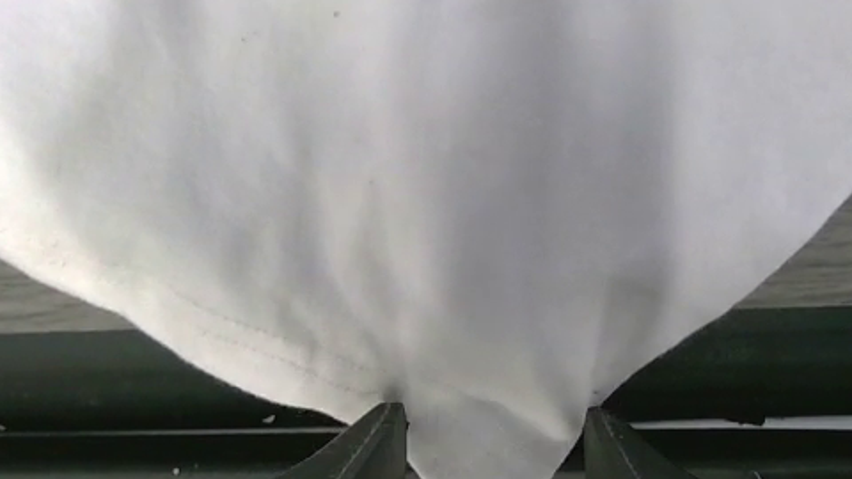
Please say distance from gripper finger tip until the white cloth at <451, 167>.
60 millimeters
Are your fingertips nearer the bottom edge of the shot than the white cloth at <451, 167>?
yes
